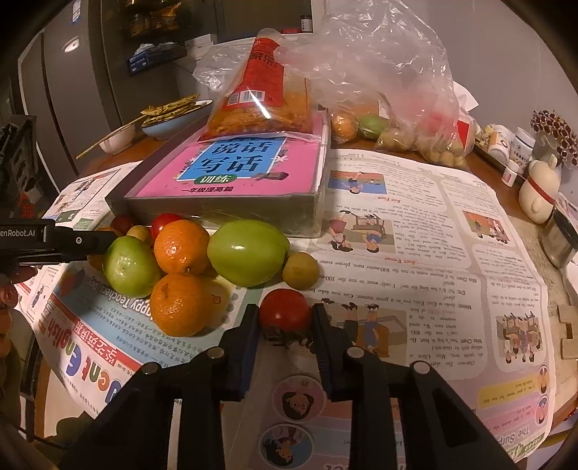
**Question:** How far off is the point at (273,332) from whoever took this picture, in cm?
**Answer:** 10.8 cm

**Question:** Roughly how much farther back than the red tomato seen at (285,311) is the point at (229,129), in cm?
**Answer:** 17.6 cm

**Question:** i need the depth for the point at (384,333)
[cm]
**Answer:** 11.8 cm

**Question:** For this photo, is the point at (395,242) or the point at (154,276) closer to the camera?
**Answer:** the point at (154,276)

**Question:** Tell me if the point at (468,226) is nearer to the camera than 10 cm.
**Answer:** no

